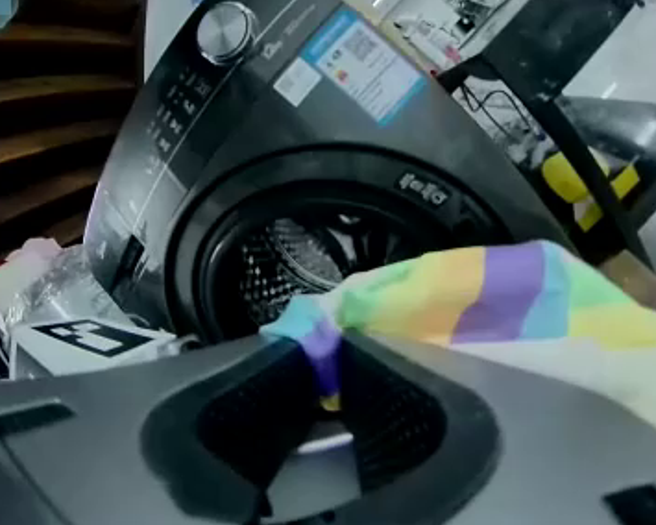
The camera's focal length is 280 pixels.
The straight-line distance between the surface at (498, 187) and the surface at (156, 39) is two hundred two centimetres.
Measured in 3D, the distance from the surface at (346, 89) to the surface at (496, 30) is thirty-five centimetres.
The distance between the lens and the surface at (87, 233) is thirty-nine centimetres.
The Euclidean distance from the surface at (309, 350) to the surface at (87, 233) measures forty-nine centimetres.
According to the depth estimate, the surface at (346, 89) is twenty-two centimetres from the camera.
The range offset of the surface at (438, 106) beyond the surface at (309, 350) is twelve centimetres.
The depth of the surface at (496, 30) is thirty-one centimetres.
